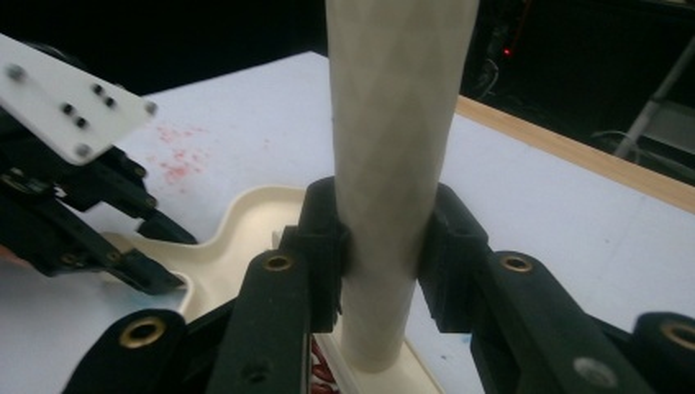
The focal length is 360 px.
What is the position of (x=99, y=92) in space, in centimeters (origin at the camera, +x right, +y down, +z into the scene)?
(-11.9, -5.0, 17.0)

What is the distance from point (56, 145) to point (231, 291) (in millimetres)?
137

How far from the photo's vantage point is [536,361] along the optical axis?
0.051 metres

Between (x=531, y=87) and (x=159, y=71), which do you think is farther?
(x=531, y=87)

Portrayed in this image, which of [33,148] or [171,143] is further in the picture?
[171,143]

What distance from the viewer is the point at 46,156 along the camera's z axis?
0.182m

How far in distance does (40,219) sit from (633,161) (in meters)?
1.766

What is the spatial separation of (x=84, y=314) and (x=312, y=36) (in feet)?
4.484

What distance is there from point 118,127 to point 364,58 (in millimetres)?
161

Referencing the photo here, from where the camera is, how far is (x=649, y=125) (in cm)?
134.6

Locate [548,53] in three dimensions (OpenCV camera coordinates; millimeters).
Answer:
(937, -666, 1646)

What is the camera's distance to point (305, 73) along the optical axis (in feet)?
1.809

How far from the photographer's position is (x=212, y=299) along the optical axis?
0.786 feet

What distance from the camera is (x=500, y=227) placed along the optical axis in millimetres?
310

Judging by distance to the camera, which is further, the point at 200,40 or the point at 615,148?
the point at 615,148

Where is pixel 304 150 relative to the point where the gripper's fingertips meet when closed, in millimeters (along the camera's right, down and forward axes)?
(-55, -57, 275)

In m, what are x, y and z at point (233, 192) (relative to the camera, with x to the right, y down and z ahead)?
(-0.104, -0.003, 0.326)

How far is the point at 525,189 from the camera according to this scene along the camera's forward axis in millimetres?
353

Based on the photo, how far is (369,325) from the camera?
0.342 ft

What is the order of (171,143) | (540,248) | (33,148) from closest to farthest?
(33,148), (540,248), (171,143)

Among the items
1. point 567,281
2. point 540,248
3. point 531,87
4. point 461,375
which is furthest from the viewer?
point 531,87

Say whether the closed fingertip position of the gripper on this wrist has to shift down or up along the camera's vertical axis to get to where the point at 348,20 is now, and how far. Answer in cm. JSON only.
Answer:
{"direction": "up", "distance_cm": 3.5}

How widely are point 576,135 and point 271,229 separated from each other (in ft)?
5.808

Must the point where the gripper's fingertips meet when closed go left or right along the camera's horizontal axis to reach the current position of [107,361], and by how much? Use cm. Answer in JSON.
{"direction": "left", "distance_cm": 4.3}

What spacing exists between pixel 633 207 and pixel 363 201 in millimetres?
378

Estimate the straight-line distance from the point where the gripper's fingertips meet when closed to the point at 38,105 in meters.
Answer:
0.148

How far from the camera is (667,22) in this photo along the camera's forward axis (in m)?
0.851
